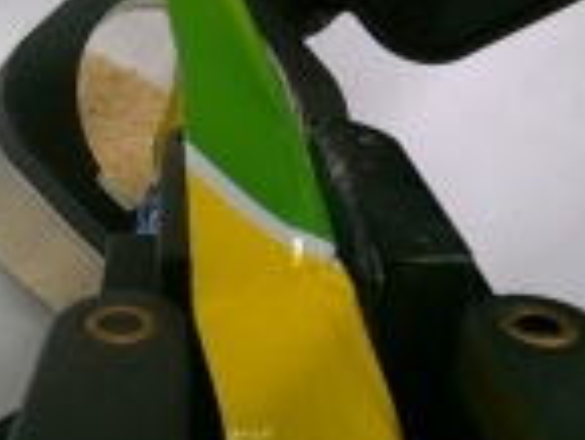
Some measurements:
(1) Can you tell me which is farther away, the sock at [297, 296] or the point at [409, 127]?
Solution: sock not visible
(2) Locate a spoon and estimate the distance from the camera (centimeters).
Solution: no spoon in this image
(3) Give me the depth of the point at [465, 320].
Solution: 7.9 cm
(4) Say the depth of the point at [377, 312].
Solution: 8.9 cm
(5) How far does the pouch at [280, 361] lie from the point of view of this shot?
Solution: 8.0 cm
